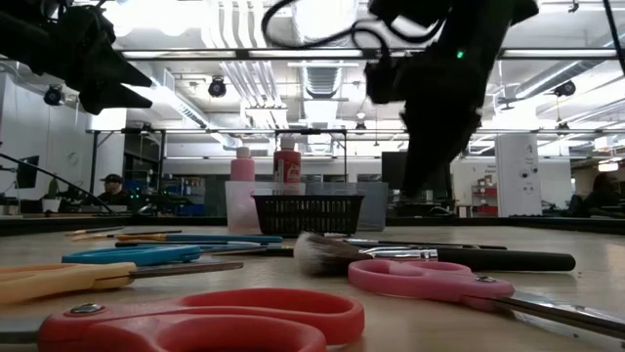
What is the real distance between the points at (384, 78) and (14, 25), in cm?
46.3
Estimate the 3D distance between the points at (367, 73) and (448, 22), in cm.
8.6
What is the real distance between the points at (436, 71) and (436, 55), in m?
0.09
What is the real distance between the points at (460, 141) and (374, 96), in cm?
10.5
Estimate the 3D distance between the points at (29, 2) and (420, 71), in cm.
50.5
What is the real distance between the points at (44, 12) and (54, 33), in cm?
12.4
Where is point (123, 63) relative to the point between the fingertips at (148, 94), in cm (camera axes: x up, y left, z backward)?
3.0, 0.9, 4.8
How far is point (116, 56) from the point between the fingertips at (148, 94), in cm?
6.6
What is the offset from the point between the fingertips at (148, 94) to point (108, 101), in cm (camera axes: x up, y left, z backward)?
-0.8, 6.6, -0.9
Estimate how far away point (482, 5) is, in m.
0.28
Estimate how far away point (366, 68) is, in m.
0.31
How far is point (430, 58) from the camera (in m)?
0.29
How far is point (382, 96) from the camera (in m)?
0.33
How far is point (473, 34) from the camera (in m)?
0.28
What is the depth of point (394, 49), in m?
0.29
